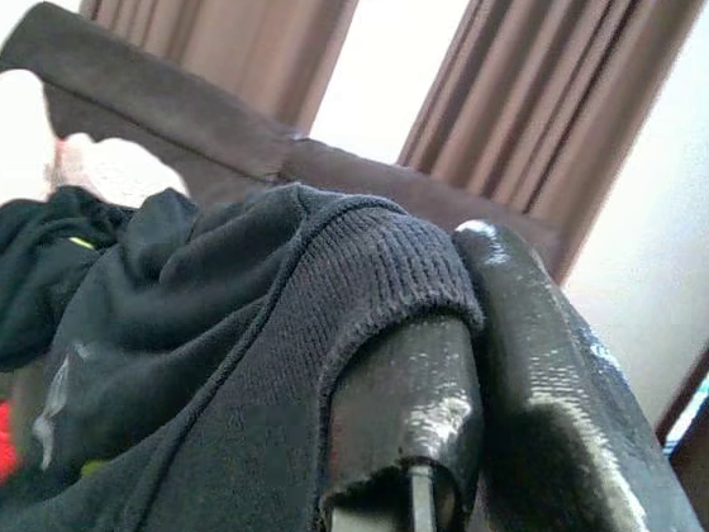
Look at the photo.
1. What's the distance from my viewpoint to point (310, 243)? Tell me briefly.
Depth: 93 millimeters.
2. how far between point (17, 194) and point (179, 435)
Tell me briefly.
About 1171 millimeters, straight-line.
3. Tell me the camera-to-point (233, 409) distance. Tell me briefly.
98 millimeters.
